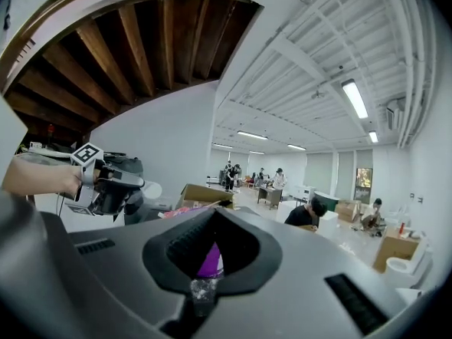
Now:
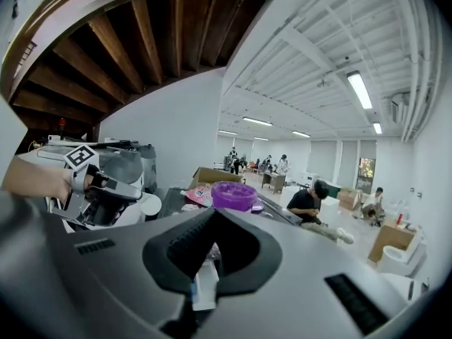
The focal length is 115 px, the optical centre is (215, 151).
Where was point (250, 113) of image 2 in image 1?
[244, 127]
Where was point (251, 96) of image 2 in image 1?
[245, 110]
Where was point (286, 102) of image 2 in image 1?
[280, 115]
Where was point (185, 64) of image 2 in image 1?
[177, 76]
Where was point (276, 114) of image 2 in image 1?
[271, 128]
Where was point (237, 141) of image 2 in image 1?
[233, 155]
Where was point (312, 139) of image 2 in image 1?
[307, 152]
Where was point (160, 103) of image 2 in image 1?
[151, 115]
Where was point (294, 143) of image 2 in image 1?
[290, 157]
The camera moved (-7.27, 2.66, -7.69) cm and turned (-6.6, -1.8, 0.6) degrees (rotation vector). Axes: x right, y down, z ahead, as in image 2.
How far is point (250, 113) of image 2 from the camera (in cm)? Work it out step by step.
Match in image 1: (244, 127)
Lens distortion: small
Corrected for the turn = (244, 127) rotated by (6.6, 1.8, -0.6) degrees = (249, 112)
Disparity in x = 249 - 250 = -1 px, too small to triangulate
Estimated depth: about 399.1 cm
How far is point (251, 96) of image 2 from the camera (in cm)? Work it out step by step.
Match in image 1: (245, 110)
Lens distortion: too large to triangulate
Estimated depth: about 255.8 cm
